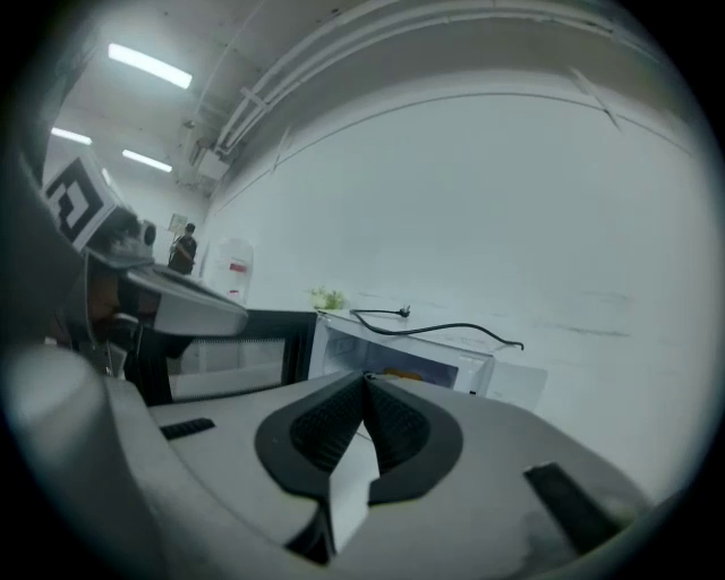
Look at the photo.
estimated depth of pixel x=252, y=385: 0.269 metres.
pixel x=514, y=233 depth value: 0.448 metres.
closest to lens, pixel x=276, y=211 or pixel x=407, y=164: Pixel x=407, y=164.
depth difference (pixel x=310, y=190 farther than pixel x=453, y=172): 0.446 metres.
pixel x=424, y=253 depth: 0.607 metres.
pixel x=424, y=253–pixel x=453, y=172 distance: 0.372 metres.
